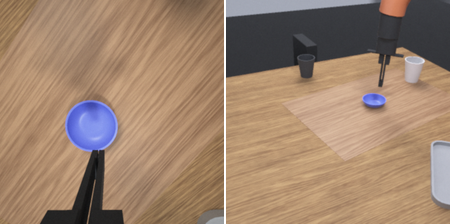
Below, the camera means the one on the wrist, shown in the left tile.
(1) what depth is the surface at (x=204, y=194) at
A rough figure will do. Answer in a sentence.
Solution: Seen from the camera, the surface at (x=204, y=194) lies at a depth of 0.25 m.
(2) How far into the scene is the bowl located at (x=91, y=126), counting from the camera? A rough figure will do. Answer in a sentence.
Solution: In camera coordinates, the bowl located at (x=91, y=126) has a depth of 0.23 m.
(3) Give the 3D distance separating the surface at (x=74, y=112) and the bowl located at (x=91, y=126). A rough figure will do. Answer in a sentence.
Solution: The surface at (x=74, y=112) and the bowl located at (x=91, y=126) sit about 0.04 m from each other.
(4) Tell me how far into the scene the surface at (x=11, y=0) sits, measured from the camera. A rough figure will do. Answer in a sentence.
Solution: Seen from the camera, the surface at (x=11, y=0) lies at a depth of 0.21 m.
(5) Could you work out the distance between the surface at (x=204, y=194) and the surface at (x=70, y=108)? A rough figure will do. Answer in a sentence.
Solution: The actual distance between the surface at (x=204, y=194) and the surface at (x=70, y=108) is close to 0.31 m.
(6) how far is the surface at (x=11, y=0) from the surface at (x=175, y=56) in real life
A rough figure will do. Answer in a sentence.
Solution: The vector from the surface at (x=175, y=56) to the surface at (x=11, y=0) has a length of 0.29 m.
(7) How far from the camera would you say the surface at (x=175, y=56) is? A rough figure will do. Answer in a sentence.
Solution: The z-distance from the camera to the surface at (x=175, y=56) is 0.22 m.
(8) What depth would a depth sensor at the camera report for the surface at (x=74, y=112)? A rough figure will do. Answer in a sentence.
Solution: The surface at (x=74, y=112) lies at roughly 0.22 m from the camera.
